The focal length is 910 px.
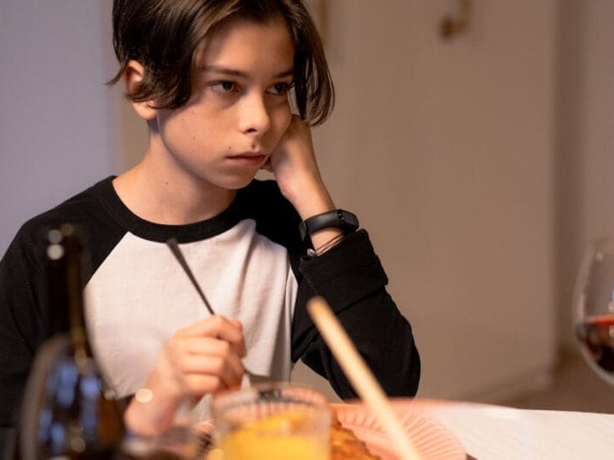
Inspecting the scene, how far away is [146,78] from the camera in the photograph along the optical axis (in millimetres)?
1055

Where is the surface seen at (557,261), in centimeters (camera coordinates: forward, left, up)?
(339, -93, -12)

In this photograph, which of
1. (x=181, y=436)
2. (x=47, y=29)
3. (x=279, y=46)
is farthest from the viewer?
(x=47, y=29)

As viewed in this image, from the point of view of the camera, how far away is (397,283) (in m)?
2.55

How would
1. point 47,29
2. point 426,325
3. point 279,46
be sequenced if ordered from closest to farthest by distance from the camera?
point 279,46 → point 47,29 → point 426,325

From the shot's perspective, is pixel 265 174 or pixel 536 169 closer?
pixel 265 174

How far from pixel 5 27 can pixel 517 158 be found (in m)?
1.63

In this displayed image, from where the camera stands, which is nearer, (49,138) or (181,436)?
(181,436)

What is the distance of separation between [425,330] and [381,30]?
89 cm

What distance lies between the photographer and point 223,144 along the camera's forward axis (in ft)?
3.39

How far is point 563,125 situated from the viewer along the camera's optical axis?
3.32 meters

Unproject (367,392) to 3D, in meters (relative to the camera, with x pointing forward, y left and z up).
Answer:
(0.49, -0.03, -0.09)

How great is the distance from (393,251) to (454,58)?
1.92 feet

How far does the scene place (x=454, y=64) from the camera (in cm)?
261

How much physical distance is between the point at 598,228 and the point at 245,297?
2.43m

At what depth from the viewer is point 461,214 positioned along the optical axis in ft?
8.97

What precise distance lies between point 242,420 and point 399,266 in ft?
6.77

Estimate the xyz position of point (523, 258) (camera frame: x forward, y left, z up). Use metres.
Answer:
(2.96, -0.70, -0.09)

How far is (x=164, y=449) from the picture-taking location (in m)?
0.44

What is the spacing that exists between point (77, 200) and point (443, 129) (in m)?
1.65

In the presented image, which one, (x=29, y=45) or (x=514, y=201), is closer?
(x=29, y=45)

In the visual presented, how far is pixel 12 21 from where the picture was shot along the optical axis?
1.87 metres

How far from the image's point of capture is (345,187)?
2372 millimetres
